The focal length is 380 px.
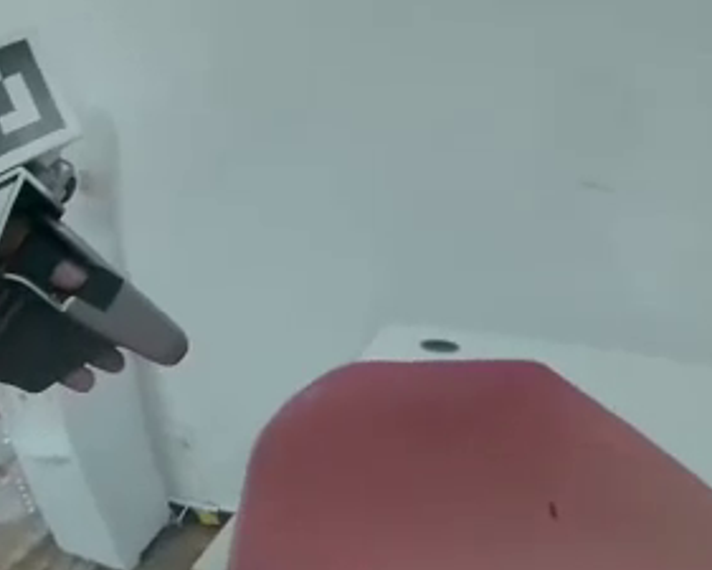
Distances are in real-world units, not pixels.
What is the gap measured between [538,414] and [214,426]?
880 millimetres

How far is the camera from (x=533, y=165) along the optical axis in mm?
741

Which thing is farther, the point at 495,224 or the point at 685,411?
the point at 495,224

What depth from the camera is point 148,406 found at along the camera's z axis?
38.97 inches

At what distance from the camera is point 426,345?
589 millimetres

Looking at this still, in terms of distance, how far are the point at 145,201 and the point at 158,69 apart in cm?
31.9

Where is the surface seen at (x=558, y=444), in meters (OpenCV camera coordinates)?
(0.190, 0.139, 0.304)

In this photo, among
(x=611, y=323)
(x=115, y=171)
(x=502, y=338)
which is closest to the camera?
(x=502, y=338)

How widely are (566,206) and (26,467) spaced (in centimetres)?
147.0

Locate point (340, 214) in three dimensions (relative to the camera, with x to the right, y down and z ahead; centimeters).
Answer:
(-3.2, -15.1, 82.8)

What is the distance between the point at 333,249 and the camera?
2.759ft

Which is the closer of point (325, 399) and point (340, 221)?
point (325, 399)

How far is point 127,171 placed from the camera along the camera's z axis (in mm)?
906

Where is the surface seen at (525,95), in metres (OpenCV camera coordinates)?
(0.326, -0.391, 0.725)

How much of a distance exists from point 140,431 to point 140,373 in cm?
17.0

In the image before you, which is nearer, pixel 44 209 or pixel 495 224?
pixel 44 209

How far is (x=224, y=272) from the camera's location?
896 millimetres

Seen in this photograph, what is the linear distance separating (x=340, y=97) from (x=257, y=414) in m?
0.766

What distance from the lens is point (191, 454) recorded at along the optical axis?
3.246 ft

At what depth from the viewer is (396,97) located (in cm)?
77.5

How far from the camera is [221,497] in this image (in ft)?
3.266

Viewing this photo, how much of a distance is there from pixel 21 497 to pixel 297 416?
4.371 ft

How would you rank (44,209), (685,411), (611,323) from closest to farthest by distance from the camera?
1. (44,209)
2. (685,411)
3. (611,323)
